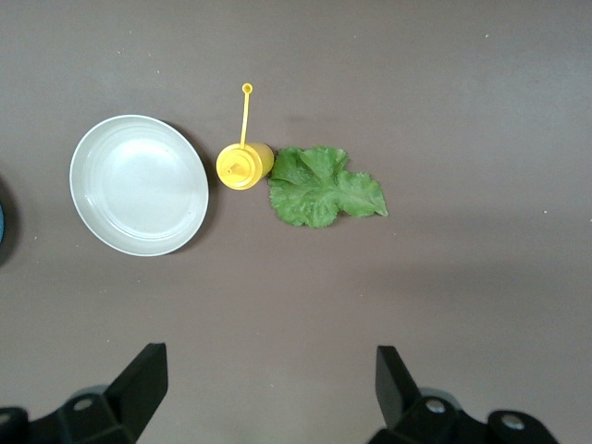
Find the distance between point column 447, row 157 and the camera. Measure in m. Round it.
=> 0.49
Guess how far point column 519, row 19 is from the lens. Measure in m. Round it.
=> 0.44
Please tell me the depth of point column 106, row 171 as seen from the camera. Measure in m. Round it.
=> 0.51
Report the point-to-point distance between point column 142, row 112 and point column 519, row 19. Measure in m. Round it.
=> 0.51
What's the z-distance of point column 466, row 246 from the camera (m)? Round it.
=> 0.51
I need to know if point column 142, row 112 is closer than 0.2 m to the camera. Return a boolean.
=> False
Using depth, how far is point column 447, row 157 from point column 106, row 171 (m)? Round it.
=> 0.48
